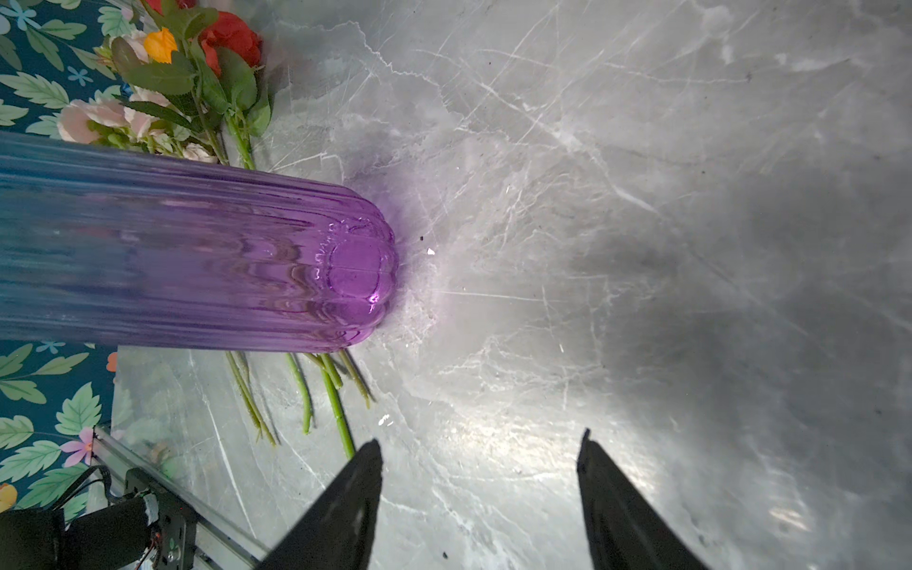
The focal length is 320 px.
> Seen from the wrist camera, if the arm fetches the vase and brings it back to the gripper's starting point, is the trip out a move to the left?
Yes.
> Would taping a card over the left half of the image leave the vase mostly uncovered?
No.
